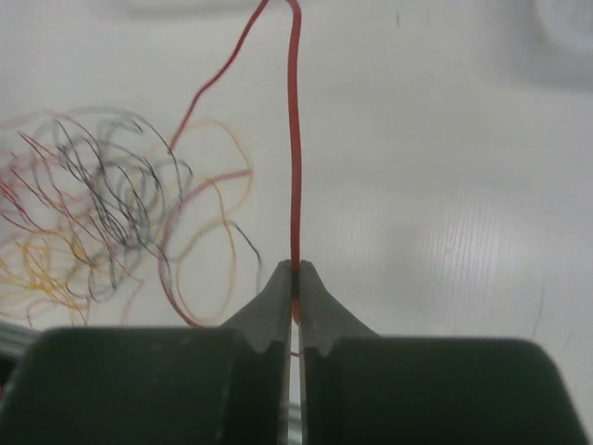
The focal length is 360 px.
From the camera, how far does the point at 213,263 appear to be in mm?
452

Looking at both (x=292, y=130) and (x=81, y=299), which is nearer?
(x=292, y=130)

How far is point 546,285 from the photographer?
1.179 feet

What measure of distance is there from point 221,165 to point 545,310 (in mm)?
388

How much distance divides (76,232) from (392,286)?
44.0 centimetres

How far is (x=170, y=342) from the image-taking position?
1.37 inches

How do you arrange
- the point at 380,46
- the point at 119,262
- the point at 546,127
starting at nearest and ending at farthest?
1. the point at 546,127
2. the point at 380,46
3. the point at 119,262

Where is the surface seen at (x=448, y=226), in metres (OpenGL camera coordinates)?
(0.156, -0.003, -0.376)

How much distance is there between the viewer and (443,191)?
0.382 meters

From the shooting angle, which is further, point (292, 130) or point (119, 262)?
point (119, 262)

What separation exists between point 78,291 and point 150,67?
0.330 m

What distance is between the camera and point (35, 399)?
31 millimetres

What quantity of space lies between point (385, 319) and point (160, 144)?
1.178ft

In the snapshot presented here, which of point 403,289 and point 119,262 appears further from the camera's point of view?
point 119,262

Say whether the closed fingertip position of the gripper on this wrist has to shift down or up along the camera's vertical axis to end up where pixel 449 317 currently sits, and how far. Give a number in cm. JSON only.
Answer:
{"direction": "down", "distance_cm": 7.9}

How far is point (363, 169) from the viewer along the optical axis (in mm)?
403

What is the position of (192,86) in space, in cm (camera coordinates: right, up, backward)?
(-13.8, 17.9, -47.5)

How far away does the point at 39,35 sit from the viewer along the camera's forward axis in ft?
1.808

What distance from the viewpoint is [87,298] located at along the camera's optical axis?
1.669 ft

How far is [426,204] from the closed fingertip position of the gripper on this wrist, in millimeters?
274

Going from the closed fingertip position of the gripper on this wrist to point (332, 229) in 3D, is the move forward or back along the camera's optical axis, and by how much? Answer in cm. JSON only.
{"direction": "forward", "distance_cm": 26.0}

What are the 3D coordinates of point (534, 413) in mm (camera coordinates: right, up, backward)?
(20, -16, -30)

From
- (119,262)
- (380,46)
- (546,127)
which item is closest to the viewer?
(546,127)

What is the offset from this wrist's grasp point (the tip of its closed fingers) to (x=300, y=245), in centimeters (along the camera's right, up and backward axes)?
(0.5, -0.7, -26.9)

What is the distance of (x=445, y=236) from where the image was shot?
37.6cm

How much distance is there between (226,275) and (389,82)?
29.5 centimetres

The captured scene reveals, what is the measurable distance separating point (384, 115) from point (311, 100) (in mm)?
86
